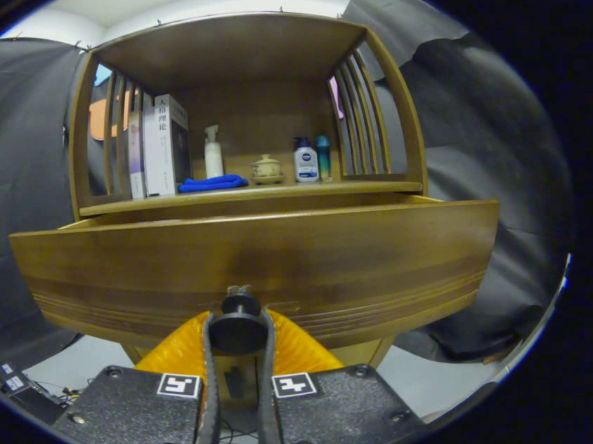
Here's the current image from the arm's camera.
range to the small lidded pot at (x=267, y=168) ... 51.0 cm.
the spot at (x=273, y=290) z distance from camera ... 14.6 cm.
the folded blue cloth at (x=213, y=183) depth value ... 43.2 cm.
